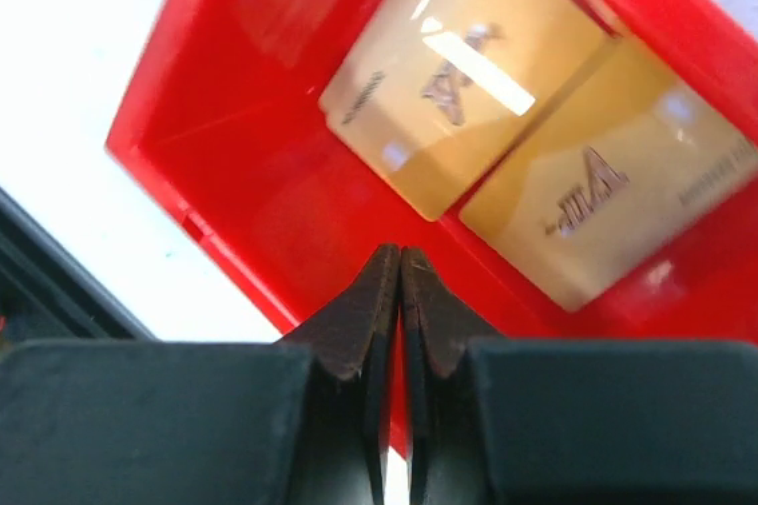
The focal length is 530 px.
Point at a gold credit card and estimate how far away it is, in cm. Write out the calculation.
Position in the image: (472, 39)
Opposite edges: (384, 0), (520, 130)
Apparent span = √((520 − 384)² + (130 − 0)²) = 188 px
Actual span ≈ 6.0 cm
Depth = focal length × actual span / apparent span = 530 × 6.0 / 188 = 16.9 cm
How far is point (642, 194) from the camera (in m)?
0.162
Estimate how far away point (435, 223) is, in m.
0.193
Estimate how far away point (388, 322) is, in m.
0.091
